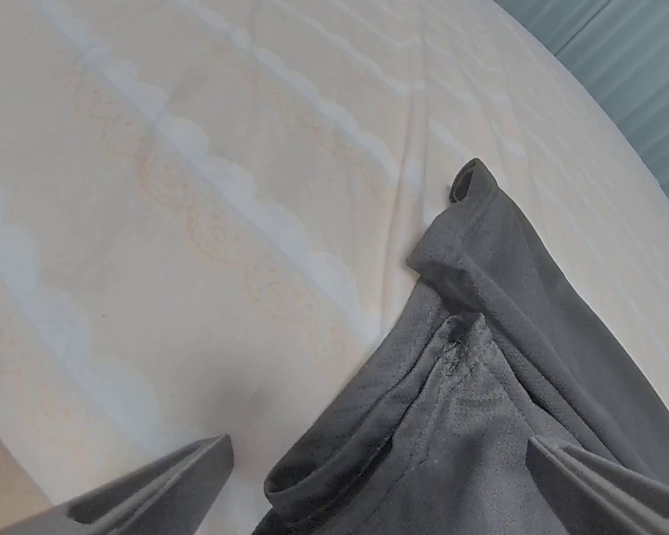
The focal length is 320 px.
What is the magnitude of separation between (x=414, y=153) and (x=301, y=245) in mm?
94

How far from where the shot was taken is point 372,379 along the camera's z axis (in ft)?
0.34

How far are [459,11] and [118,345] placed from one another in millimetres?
680

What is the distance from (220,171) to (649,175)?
3.974 feet

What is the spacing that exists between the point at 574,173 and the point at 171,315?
39.8 centimetres

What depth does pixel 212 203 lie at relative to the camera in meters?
0.12

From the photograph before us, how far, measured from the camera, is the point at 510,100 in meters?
0.30

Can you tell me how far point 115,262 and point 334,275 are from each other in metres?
0.07

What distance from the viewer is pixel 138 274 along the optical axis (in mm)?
95

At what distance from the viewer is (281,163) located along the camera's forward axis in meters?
0.14

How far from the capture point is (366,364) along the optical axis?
106mm

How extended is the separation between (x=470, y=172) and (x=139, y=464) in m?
0.20

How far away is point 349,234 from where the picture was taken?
0.13 meters

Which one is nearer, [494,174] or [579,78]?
[494,174]

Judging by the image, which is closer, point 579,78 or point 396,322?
point 396,322

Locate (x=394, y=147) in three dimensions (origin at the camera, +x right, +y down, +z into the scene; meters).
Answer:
(0.032, -0.067, 0.170)

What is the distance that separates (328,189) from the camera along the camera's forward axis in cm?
13.8

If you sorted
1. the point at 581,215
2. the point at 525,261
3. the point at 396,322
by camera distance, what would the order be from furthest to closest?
the point at 581,215
the point at 525,261
the point at 396,322

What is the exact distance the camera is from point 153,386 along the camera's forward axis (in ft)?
0.27

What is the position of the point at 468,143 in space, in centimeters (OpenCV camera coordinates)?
(9.3, -9.0, 20.9)

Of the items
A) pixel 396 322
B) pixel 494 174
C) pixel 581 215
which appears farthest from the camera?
pixel 581 215

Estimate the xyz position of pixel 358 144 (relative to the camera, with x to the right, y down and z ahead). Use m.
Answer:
(0.011, -0.064, 0.160)

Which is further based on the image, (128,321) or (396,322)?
(396,322)
